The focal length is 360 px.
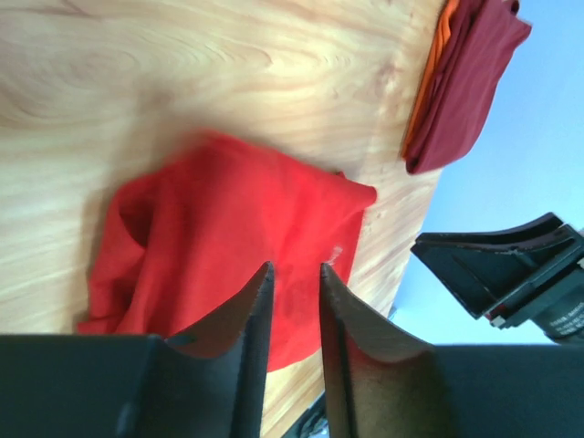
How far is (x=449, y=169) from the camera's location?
2.388ft

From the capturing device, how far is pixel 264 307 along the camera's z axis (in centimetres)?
10.2

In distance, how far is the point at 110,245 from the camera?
0.176m

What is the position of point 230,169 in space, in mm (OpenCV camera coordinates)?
(-37, -29, 196)

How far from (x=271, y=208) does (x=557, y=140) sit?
1.999 ft

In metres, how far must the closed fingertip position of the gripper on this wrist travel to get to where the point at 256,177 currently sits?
0.081

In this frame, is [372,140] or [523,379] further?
[372,140]

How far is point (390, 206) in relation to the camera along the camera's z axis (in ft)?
1.721

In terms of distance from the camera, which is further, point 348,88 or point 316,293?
point 316,293

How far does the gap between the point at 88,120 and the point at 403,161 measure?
1.362ft

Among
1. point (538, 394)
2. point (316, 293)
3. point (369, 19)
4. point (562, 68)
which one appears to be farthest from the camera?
point (562, 68)

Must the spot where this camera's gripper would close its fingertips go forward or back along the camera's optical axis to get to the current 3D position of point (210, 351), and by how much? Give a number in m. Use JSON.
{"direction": "back", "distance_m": 0.087}

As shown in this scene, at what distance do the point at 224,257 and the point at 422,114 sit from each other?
332mm

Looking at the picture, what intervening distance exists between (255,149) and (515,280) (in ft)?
0.760

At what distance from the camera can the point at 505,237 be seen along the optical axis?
0.313m

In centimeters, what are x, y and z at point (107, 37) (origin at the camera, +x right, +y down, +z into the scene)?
(-7.8, -7.5, 14.4)

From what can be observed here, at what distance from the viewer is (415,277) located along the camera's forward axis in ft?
2.787

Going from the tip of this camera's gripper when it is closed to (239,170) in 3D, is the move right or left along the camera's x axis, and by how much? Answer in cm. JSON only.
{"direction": "left", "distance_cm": 3.2}

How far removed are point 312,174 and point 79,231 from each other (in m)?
0.160

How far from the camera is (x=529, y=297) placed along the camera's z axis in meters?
0.280

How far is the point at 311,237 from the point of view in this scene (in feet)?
1.018

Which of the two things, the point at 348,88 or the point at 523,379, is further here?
the point at 348,88

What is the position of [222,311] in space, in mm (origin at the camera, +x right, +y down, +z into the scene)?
(-20, 23, 93)

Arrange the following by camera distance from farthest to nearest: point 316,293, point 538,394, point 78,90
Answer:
point 316,293 → point 78,90 → point 538,394

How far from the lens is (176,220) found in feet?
0.616

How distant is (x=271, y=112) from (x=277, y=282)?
0.134 meters

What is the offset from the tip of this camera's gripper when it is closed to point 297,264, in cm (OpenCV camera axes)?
(0.0, 1.6, 16.1)
